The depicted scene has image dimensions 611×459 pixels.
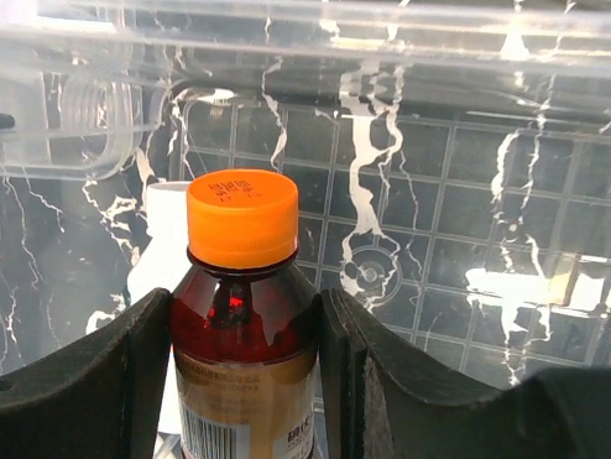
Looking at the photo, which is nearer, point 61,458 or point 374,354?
point 61,458

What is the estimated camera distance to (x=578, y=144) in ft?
0.598

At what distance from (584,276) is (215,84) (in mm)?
165

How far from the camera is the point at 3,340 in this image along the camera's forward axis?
264 mm

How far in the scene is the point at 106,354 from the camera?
0.087 m

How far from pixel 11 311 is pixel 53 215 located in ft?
0.217

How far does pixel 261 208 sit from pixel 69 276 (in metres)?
0.176

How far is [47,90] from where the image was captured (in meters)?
0.223

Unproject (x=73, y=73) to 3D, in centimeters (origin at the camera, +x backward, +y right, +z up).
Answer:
(-21.6, -10.6, 7.1)

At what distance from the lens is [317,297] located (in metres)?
0.136

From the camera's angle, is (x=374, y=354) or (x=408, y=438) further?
(x=374, y=354)

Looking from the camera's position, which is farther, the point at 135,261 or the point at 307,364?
the point at 135,261

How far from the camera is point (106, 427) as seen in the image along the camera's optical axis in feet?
0.249

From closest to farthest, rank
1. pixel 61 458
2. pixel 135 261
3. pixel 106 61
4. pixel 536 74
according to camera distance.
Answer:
pixel 61 458 → pixel 536 74 → pixel 106 61 → pixel 135 261

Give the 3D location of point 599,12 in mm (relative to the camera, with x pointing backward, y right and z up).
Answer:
(-173, 100, 73)

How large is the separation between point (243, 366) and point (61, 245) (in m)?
0.165

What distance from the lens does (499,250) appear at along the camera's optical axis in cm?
19.6

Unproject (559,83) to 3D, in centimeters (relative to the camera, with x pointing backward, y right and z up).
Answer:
(-18.0, 9.0, 5.2)

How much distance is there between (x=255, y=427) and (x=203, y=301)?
38 mm

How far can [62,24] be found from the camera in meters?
0.088

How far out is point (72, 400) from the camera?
0.066 metres

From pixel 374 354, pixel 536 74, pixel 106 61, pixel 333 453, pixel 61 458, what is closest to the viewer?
pixel 61 458

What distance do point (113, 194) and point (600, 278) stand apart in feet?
0.691
